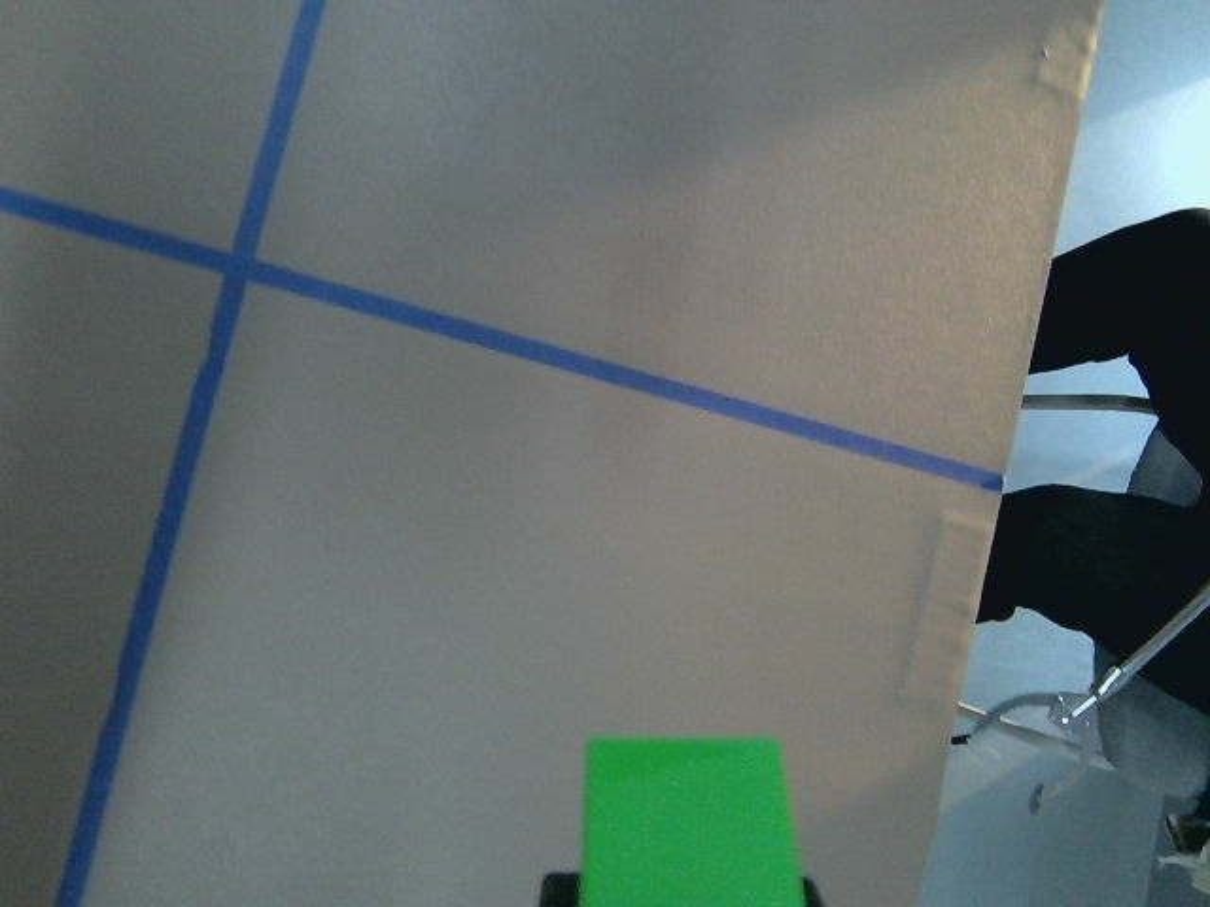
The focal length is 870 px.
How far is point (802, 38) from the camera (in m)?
0.453
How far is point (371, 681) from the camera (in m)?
0.399
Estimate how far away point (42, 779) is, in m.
0.367
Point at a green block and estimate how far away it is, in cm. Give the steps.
Location: (687, 817)
Edges: (585, 822), (791, 822)
Apparent size = 791 − 585 = 206 px
Actual size ≈ 3.3 cm
Distance from the camera = focal length × actual size / apparent size = 870 × 3.3 / 206 = 13.9 cm
